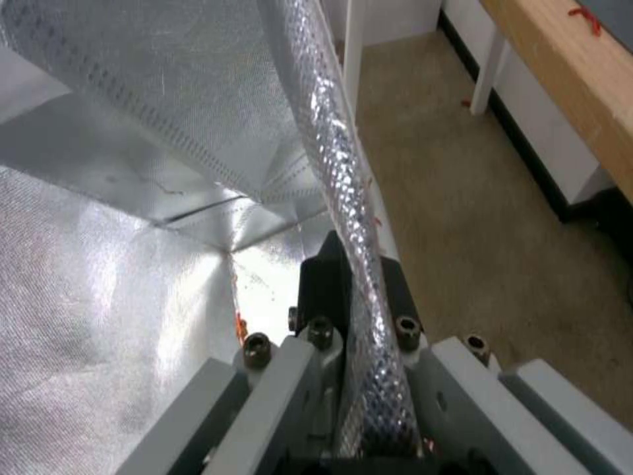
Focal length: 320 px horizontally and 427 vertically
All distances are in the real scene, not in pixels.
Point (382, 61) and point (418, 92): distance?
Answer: Roughly 21.2 centimeters
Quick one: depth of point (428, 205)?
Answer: Roughly 103.7 centimeters
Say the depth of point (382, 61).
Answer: Roughly 138.5 centimeters
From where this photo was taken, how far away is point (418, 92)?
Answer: Roughly 127.8 centimeters
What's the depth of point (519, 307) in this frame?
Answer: Roughly 86.7 centimeters
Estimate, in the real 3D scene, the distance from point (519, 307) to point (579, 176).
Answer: Roughly 34.2 centimeters
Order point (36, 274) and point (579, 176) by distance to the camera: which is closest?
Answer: Point (36, 274)
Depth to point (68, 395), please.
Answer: Roughly 20.2 centimeters
